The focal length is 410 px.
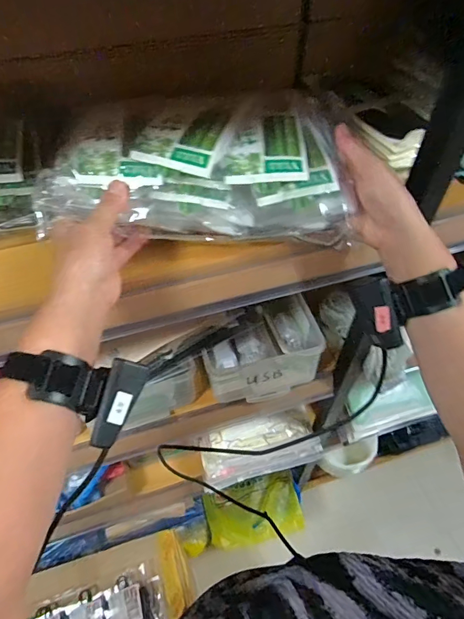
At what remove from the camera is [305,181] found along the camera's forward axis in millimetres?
383

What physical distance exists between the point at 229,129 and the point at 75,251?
0.201m

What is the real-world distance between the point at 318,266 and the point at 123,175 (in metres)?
0.228

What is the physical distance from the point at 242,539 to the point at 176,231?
1031 mm

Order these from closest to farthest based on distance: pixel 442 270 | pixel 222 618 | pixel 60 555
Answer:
1. pixel 222 618
2. pixel 442 270
3. pixel 60 555

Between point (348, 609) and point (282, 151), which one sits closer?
point (348, 609)

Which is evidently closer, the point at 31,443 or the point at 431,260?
the point at 31,443

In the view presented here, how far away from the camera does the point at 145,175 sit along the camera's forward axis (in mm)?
382

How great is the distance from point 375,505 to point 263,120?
4.981ft

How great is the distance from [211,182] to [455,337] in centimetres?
26.7

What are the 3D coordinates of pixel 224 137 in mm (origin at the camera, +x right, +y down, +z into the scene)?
(-8, -169, 402)

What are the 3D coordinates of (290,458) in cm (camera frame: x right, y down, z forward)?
(13.7, 35.1, 96.0)

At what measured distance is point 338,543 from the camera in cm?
158.7

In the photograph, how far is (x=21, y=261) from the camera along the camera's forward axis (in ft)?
1.435

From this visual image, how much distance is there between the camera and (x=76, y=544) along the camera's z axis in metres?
1.085

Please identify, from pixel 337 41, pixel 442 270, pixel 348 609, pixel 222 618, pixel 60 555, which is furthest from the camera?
pixel 60 555

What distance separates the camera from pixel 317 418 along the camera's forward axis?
3.091 feet

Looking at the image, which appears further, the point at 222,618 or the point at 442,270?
the point at 442,270

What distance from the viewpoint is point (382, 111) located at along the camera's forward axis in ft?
1.838

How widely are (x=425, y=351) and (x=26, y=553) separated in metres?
0.367

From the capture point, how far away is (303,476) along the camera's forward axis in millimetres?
1274

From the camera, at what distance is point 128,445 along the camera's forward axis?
0.920m

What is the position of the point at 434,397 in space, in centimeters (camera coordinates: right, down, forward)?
(20.0, 8.7, 40.2)
